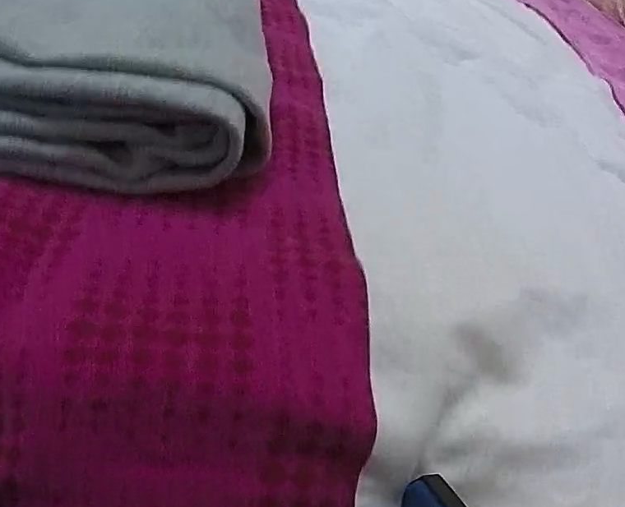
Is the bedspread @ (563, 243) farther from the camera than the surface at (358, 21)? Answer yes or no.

No.

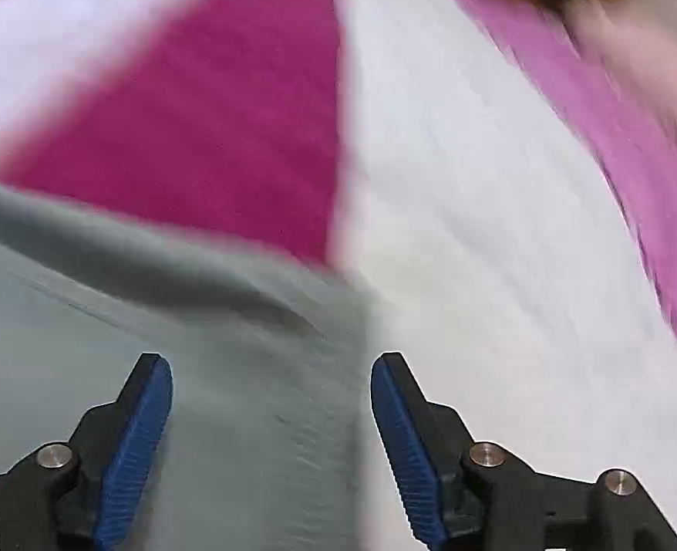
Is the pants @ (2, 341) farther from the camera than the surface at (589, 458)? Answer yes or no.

No.

